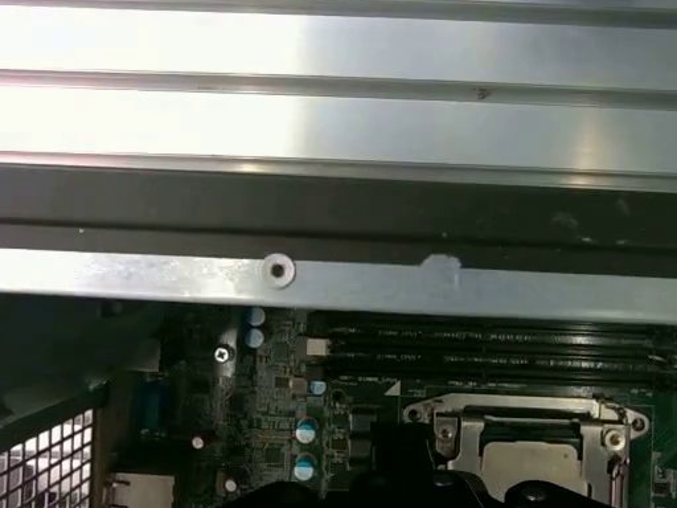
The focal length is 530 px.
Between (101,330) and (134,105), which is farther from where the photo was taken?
(134,105)

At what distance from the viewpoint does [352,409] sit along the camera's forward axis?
8.65 inches

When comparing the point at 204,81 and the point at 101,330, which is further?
the point at 204,81

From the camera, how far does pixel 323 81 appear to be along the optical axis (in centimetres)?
25.0

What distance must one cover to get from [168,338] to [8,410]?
98 millimetres

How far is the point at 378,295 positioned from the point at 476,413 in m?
0.161

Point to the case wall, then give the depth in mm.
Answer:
(344,278), 74 mm

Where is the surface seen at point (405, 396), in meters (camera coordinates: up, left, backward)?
(-0.059, -0.028, -0.220)

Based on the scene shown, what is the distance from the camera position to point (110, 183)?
0.251ft

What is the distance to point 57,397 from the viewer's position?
145 mm

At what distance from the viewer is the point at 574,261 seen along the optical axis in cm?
7.2

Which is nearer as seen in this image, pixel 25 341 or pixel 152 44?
pixel 25 341

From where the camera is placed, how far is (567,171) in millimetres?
242

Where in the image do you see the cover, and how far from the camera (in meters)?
(468, 442), 0.212 meters

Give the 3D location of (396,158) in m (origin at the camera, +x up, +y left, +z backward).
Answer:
(0.046, -0.028, -0.248)

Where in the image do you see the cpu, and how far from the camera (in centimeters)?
(536, 461), 20.8 centimeters

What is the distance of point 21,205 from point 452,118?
8.09 inches

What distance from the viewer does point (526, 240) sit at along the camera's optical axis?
7.1 cm

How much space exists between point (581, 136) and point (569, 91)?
2.2 cm

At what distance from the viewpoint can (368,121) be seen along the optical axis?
0.816 feet
